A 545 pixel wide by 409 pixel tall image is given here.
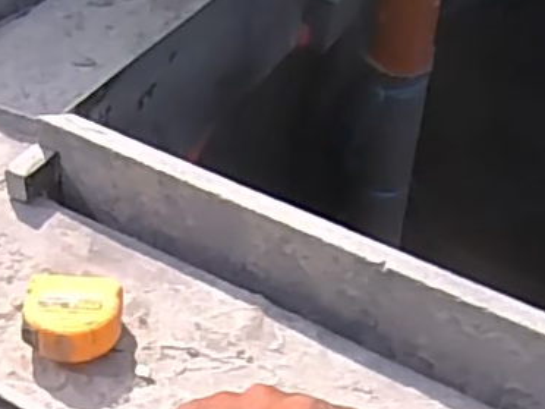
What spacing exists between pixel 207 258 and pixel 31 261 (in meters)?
0.122

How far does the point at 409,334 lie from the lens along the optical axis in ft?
1.800

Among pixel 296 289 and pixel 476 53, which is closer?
pixel 296 289

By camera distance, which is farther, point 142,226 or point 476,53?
point 476,53

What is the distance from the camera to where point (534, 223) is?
71.74 inches

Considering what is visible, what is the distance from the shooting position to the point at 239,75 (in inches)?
35.52

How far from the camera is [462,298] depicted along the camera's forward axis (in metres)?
0.511

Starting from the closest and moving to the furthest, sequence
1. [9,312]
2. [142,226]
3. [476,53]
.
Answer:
[9,312], [142,226], [476,53]

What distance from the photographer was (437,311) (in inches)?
20.68

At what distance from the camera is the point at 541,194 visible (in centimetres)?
179.3

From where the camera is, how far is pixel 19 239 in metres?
0.572

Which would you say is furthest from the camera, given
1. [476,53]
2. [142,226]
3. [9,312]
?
[476,53]

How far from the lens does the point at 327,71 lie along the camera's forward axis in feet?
4.288

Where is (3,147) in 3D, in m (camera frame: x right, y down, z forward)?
(-0.209, -0.045, 0.644)

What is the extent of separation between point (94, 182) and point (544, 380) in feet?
1.065

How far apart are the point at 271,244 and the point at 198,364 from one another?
9.4 cm

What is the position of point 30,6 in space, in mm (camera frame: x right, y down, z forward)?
(-240, -195, 826)

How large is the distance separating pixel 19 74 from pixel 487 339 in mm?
448

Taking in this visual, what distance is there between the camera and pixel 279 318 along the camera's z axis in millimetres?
554

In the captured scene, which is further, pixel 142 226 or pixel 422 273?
pixel 142 226

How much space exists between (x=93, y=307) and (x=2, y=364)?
6.5 centimetres

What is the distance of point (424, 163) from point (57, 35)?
1150 millimetres

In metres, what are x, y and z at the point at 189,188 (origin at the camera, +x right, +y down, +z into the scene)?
(-0.056, -0.010, 0.561)
